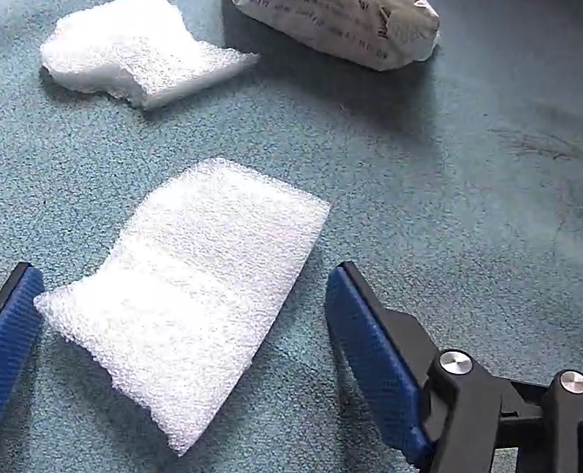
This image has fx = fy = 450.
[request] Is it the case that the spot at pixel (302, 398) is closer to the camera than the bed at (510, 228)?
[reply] yes
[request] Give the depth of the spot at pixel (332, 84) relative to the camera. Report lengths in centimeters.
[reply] About 17.3 centimeters.
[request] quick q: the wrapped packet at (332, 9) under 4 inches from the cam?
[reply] no
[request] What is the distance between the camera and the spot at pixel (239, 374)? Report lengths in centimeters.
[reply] About 10.3 centimeters.
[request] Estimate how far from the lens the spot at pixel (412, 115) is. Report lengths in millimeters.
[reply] It's roughly 172 millimeters from the lens.
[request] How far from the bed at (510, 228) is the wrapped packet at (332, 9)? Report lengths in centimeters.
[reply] Looks like 10.7 centimeters.
